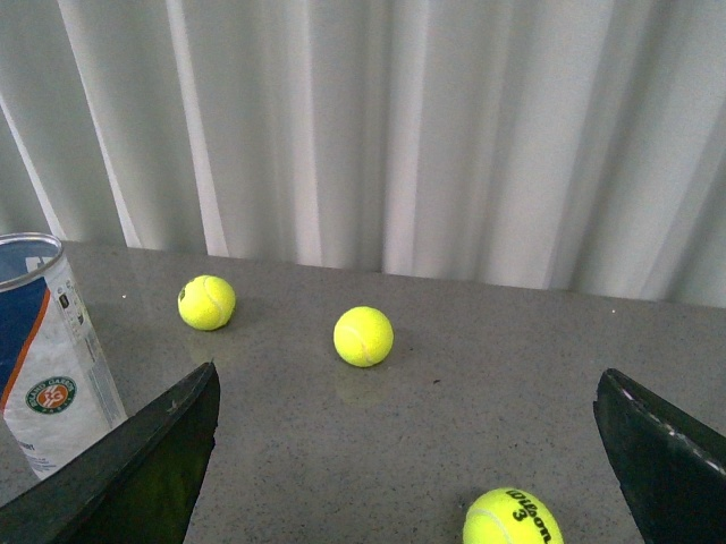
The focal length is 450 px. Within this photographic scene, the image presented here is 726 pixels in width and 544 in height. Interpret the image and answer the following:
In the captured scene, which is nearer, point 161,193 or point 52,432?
point 52,432

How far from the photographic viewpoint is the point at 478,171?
0.628 meters

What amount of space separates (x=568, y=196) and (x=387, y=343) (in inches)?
12.89

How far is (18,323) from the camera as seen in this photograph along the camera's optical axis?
0.272 metres

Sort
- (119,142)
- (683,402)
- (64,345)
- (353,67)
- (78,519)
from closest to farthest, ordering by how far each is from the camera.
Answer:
(78,519) < (64,345) < (683,402) < (353,67) < (119,142)

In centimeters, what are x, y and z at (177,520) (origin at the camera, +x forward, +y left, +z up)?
(8.3, 3.5, -4.5)

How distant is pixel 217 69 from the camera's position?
0.597m

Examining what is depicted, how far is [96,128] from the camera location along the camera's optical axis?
0.656m

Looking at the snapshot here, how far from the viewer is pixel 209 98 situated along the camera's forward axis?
0.609m

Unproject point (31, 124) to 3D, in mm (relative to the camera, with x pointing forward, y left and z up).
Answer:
(693, 515, 238)

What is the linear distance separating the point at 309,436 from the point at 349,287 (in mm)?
280

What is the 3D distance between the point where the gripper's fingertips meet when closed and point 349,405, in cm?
39.0

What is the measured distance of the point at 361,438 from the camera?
1.431 ft

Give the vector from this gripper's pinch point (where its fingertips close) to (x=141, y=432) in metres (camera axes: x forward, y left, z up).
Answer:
(-0.025, 0.045, -0.004)

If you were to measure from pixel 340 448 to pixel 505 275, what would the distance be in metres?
0.395

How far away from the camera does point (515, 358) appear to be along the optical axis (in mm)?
543

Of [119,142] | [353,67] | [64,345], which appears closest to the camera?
[64,345]

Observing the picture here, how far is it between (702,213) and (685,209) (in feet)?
0.117

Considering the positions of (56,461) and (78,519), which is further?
(56,461)

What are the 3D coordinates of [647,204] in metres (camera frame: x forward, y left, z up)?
(0.606, -0.384, 0.099)

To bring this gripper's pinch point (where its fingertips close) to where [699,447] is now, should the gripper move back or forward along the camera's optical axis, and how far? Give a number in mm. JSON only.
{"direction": "back", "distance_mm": 28}

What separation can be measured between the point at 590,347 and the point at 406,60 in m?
0.425

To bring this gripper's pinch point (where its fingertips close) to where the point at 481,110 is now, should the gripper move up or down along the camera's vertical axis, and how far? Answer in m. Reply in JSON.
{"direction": "up", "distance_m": 0.239}

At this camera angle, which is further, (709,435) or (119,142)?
(119,142)

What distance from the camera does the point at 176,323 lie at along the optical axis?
1.931 ft

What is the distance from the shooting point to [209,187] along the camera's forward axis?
68.3 cm

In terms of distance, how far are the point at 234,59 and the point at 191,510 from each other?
2.063ft
